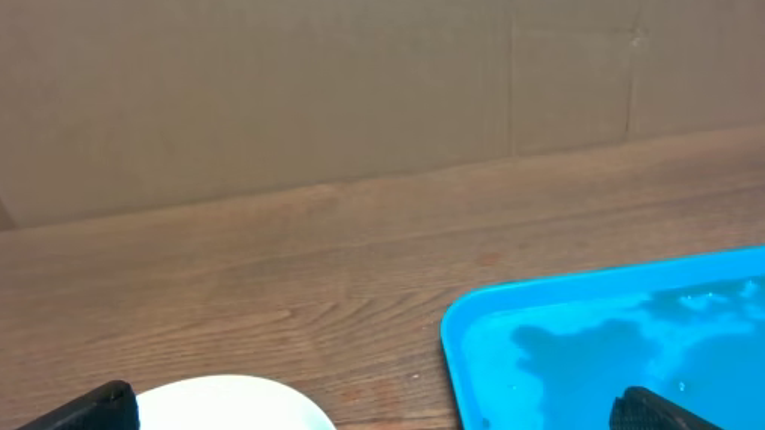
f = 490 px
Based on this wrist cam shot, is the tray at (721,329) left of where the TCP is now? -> No
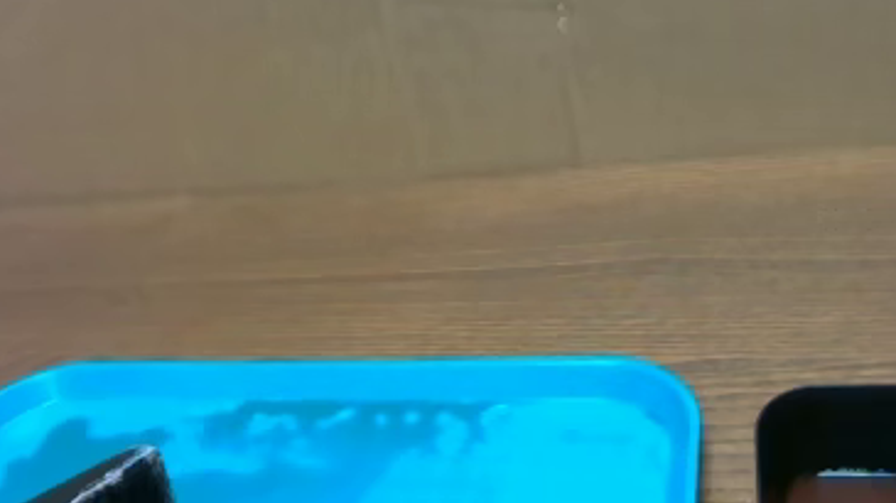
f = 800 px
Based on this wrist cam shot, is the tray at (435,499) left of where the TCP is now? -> Yes
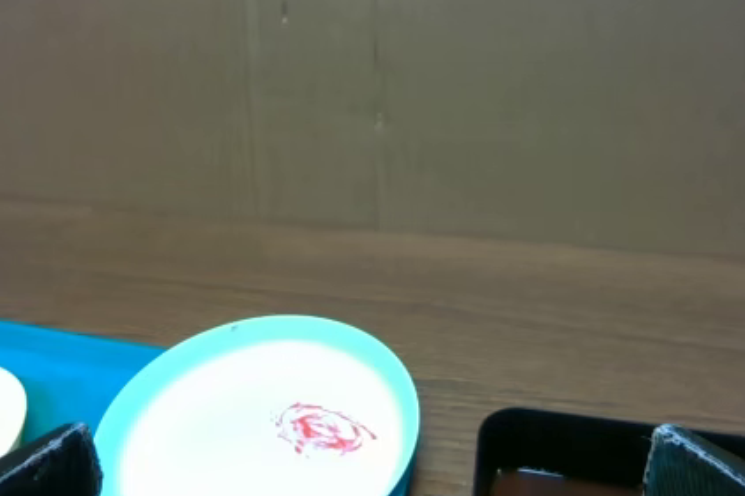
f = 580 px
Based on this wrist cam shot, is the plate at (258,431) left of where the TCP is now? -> Yes
